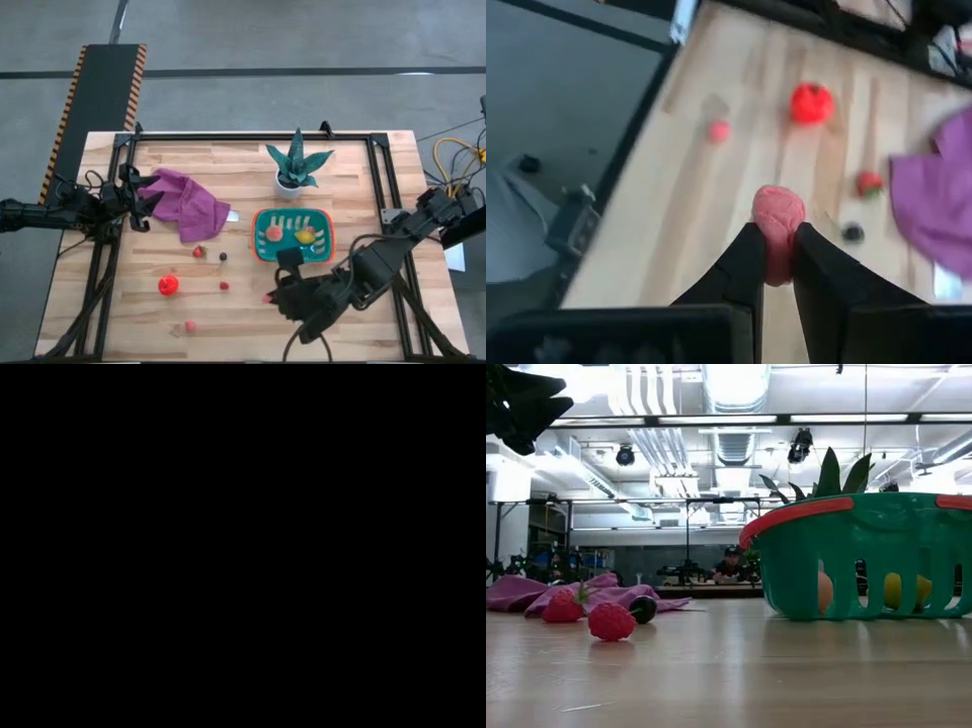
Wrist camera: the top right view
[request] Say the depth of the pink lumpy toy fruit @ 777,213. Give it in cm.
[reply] Estimated at 9.8 centimetres.
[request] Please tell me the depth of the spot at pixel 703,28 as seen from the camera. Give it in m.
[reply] The spot at pixel 703,28 sits about 0.520 metres away.
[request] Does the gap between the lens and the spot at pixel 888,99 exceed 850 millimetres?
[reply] no
